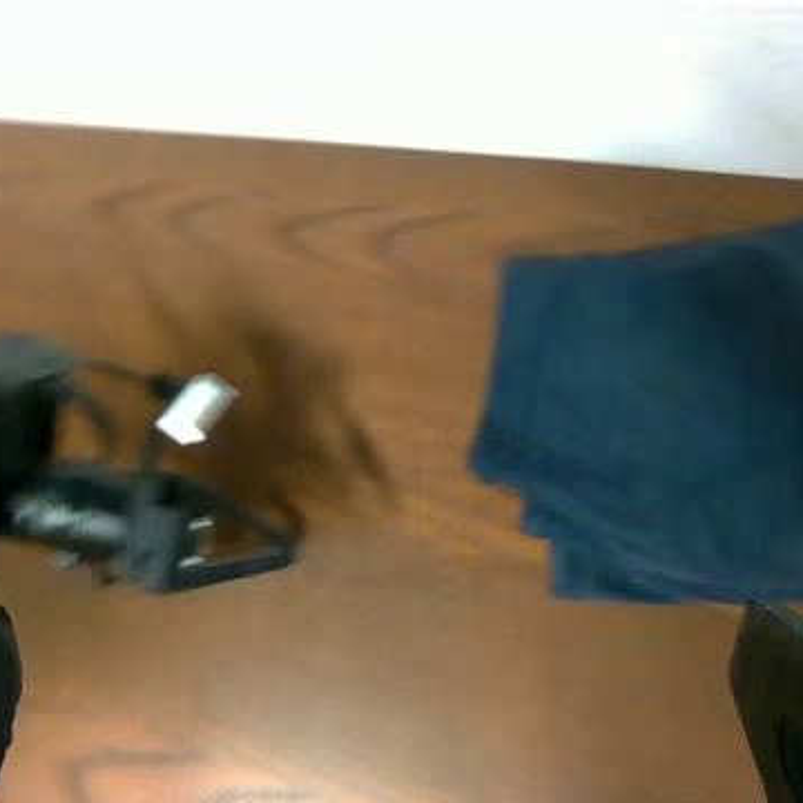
Check whether the cloth seen at x=685, y=438 sits less than 65 centimeters away from the jaw tips. Answer in JSON.
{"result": true}
